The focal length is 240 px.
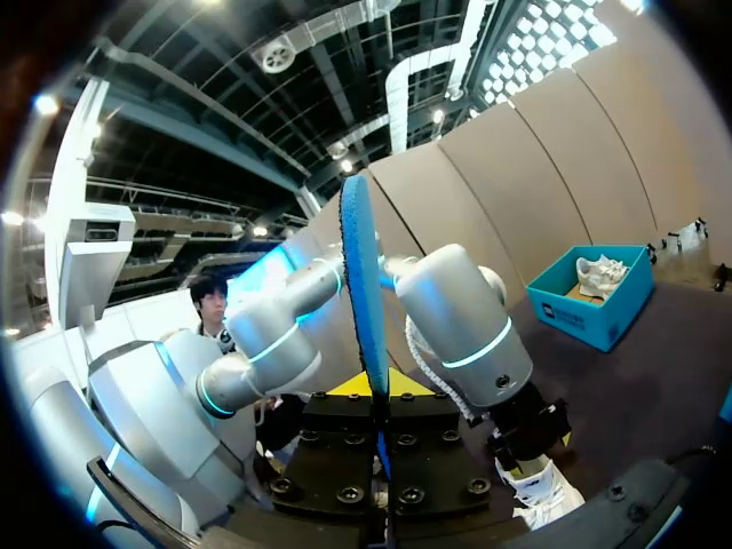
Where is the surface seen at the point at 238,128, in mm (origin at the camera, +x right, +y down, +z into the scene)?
(-2669, -2840, 3211)

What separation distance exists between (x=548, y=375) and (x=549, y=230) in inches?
65.42

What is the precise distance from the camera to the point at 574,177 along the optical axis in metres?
1.378

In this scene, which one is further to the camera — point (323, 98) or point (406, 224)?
point (323, 98)

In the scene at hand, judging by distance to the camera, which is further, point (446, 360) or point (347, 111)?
point (347, 111)

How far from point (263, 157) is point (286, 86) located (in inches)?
77.49

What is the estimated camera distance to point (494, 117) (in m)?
1.512

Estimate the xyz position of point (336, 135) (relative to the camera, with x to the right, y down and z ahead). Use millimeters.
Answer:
(-1071, -3449, 4875)

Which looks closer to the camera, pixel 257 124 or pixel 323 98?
pixel 257 124

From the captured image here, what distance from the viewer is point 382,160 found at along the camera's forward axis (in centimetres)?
164.3

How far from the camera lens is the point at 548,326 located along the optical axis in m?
0.666

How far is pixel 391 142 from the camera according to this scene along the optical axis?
5446mm

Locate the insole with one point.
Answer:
(360, 287)

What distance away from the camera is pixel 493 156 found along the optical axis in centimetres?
164.7

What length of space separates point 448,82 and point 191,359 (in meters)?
6.819

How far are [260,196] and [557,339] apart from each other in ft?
21.739

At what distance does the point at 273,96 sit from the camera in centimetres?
294.9

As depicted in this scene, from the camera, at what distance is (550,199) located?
5.135 ft
